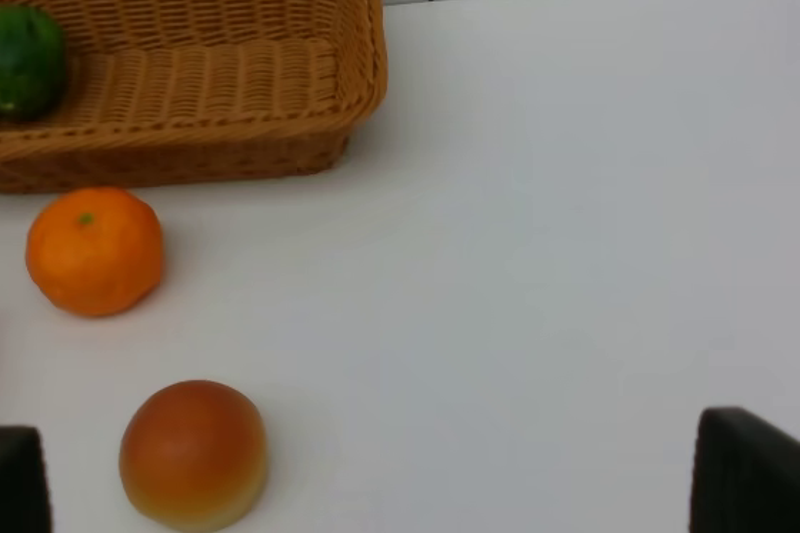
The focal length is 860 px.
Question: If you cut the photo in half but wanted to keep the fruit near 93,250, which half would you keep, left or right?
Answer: left

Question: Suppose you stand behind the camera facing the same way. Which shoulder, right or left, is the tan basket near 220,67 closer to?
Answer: left

